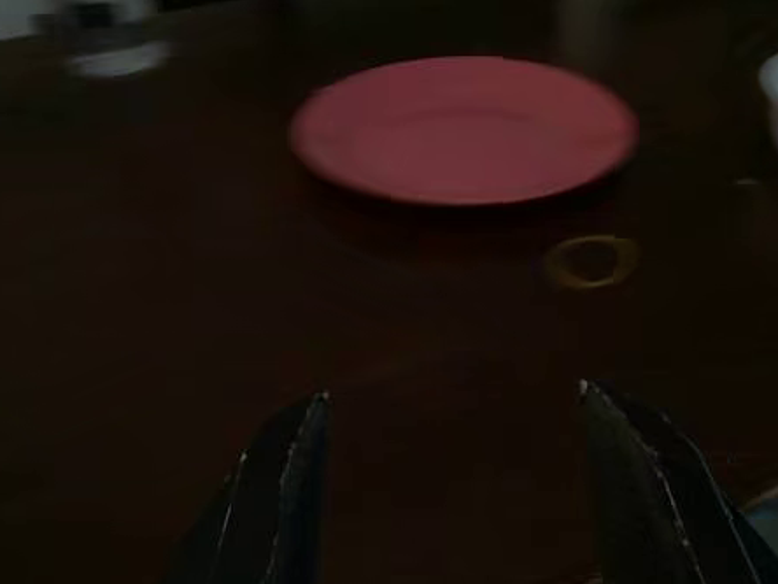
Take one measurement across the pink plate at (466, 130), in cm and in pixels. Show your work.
Real size ≈ 21.3 cm
Edges: (291, 130), (635, 130)
Apparent size = 635 - 291 = 344 px
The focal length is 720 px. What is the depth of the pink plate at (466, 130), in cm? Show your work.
Depth = focal length * real size / apparent size = 720 * 21.3 / 344 = 44.6 cm
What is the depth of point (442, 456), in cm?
27.3
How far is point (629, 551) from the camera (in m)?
0.084
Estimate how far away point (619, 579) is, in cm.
8.6
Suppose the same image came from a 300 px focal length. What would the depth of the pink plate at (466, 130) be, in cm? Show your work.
Depth = focal length * real size / apparent size = 300 * 21.3 / 344 = 18.6 cm
